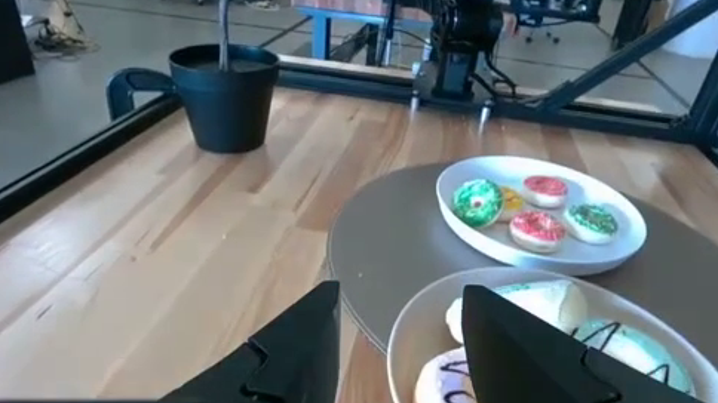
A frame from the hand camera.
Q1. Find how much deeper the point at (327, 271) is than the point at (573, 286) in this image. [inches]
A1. 4.0

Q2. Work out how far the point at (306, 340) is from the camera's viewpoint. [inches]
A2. 2.9

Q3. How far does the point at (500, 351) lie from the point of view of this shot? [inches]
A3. 3.3

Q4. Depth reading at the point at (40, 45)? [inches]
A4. 138.6

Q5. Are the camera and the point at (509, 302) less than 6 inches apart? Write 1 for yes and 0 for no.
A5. 1

